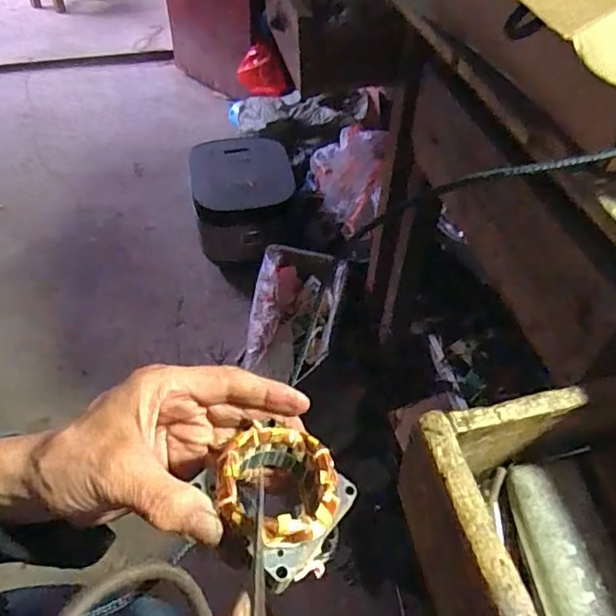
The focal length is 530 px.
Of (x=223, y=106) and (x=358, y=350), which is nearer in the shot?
(x=358, y=350)

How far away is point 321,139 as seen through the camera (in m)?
1.426

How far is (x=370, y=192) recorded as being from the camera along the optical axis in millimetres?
1247

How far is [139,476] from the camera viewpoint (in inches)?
10.67

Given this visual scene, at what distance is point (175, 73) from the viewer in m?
1.938

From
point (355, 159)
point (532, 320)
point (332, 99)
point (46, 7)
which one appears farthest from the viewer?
point (46, 7)

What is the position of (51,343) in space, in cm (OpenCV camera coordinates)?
(-61.1, 7.8, 129.7)

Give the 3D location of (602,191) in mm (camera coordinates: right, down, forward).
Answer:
(208, -83, 359)

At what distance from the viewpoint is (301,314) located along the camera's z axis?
1.171 m

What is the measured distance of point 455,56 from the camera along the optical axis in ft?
1.697

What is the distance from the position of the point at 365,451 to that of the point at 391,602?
268 millimetres

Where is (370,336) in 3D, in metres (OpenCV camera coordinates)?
(0.130, 0.052, 1.088)

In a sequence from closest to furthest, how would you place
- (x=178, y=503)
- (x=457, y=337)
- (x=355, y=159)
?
1. (x=178, y=503)
2. (x=457, y=337)
3. (x=355, y=159)

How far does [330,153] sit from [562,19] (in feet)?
3.685

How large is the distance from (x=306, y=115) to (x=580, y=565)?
1292 millimetres

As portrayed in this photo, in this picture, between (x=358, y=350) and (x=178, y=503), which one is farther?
(x=358, y=350)

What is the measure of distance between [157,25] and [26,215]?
1110mm

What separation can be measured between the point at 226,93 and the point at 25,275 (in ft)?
3.324

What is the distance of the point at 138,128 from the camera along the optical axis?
1.775m

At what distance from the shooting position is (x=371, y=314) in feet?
3.526

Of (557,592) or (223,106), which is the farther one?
(223,106)

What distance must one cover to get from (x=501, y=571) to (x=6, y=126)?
1.889 metres

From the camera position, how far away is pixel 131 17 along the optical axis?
218.3 cm
